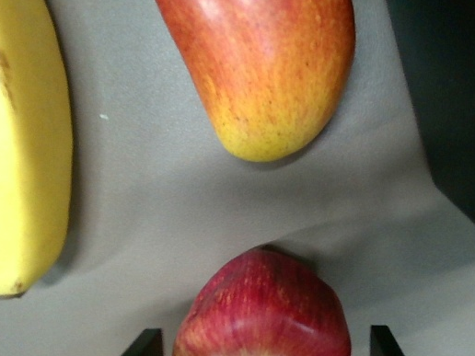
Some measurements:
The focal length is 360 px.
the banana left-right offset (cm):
left: 8.7
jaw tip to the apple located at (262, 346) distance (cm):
5.1
